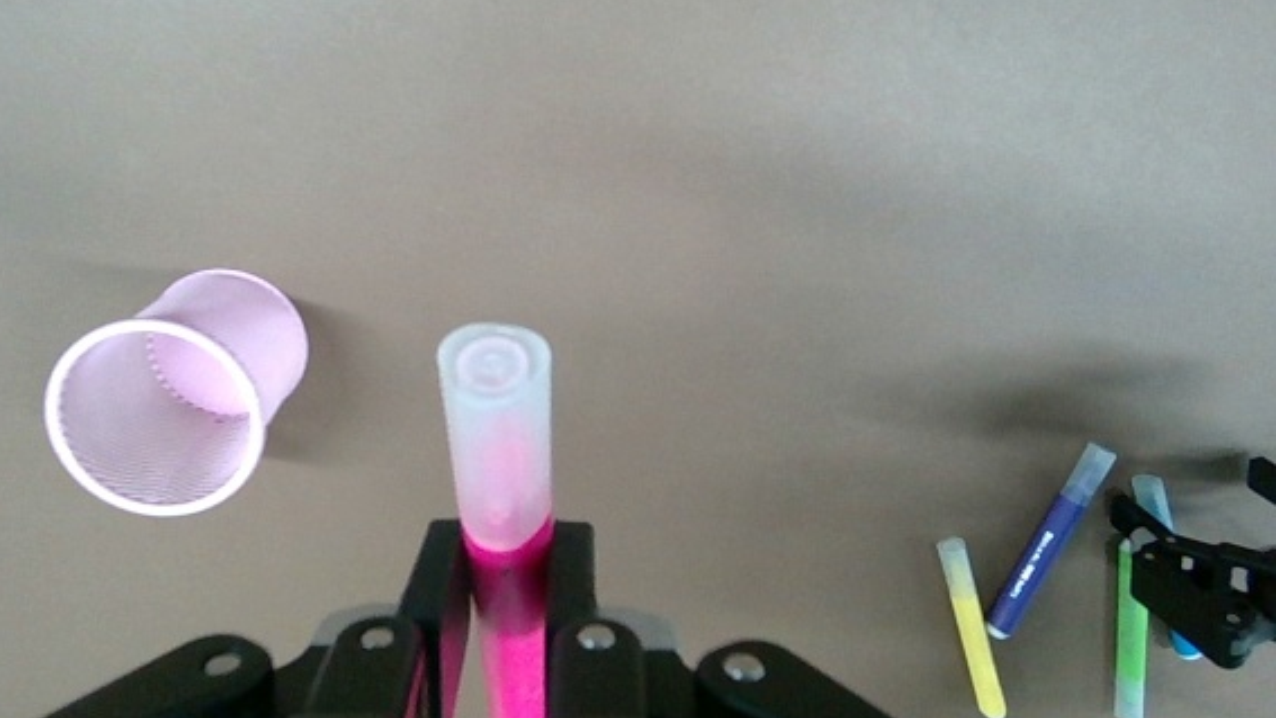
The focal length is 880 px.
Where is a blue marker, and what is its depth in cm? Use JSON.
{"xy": [1063, 516], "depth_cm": 50.2}
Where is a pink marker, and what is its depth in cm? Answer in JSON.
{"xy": [493, 365], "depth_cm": 11.9}
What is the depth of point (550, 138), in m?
0.44
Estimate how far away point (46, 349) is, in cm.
45.6
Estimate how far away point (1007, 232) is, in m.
0.47
